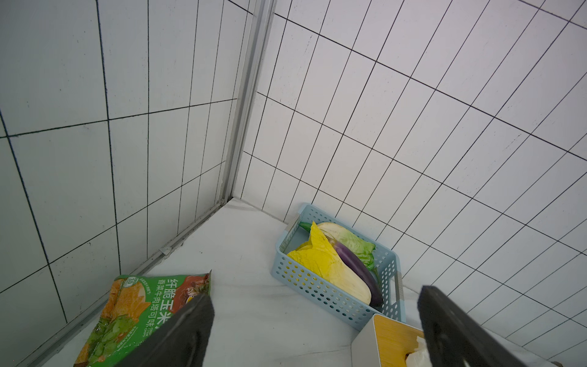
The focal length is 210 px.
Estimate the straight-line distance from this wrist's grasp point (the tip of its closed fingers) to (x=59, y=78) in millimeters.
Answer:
295

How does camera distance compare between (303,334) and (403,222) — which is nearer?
(303,334)

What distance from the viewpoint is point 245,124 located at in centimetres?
53.8

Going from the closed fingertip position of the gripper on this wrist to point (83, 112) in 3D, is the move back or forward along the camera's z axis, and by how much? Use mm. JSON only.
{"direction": "forward", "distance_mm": 131}

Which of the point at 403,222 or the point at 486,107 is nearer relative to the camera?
the point at 486,107

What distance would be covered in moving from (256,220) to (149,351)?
1.735 ft

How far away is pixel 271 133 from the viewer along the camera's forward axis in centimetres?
54.5

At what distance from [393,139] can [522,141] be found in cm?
25.7

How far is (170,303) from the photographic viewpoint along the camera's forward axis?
32.2 centimetres

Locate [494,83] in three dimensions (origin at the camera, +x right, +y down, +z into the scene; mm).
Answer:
(380, -190, 411)

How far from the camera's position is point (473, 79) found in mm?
415

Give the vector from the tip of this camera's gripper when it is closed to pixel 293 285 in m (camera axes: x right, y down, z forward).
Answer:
(-0.023, 0.155, 0.353)

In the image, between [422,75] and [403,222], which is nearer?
[422,75]

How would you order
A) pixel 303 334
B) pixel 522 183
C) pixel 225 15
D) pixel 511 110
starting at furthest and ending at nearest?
pixel 522 183, pixel 511 110, pixel 303 334, pixel 225 15

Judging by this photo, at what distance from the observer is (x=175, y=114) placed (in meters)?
0.348

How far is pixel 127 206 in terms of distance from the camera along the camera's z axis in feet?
1.101

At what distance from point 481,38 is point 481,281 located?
0.561 meters

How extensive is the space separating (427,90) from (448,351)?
48.7 centimetres

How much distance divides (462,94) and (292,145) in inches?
15.16

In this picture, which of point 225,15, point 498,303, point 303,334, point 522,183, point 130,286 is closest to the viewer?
point 130,286

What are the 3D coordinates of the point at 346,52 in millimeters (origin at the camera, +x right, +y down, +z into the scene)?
(92, -266, 442)

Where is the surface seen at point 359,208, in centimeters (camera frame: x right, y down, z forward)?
(15.5, 6.1, 57.0)

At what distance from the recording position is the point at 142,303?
0.309 m

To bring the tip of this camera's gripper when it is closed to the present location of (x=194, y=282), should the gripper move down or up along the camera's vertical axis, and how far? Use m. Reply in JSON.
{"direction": "down", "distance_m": 0.113}

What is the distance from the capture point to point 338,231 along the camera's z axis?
0.548 metres

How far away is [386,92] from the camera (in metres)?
0.455

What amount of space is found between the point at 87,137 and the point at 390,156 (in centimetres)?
53.3
